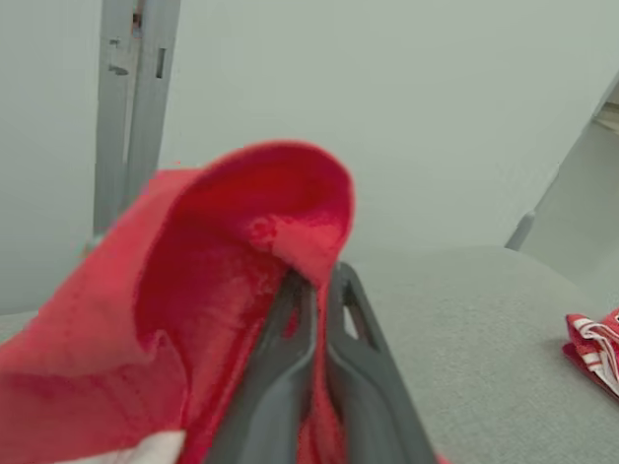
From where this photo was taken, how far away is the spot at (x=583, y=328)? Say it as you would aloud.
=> Forty-seven centimetres.
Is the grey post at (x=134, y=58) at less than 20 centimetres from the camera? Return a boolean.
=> False
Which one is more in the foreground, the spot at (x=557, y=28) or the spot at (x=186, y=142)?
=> The spot at (x=186, y=142).
